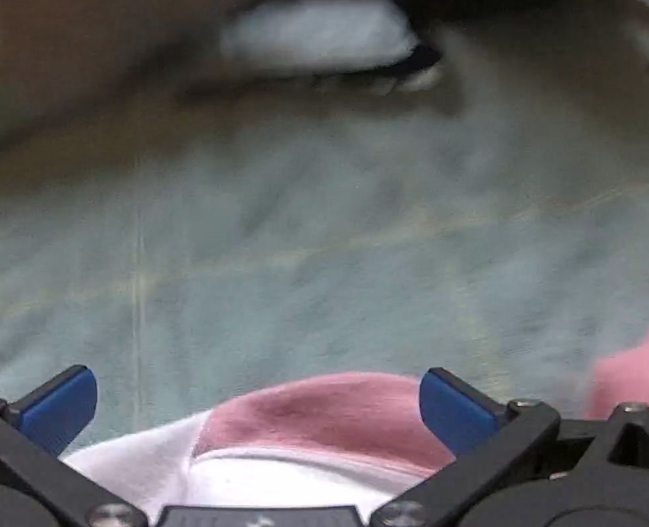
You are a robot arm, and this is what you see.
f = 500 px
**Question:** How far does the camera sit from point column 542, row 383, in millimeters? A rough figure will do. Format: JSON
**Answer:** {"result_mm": 191}

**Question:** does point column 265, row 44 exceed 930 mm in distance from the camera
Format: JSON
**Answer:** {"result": false}

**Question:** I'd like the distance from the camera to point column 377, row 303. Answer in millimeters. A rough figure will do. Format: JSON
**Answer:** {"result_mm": 218}

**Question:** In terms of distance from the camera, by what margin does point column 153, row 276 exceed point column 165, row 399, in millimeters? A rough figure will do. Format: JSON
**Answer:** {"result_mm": 53}

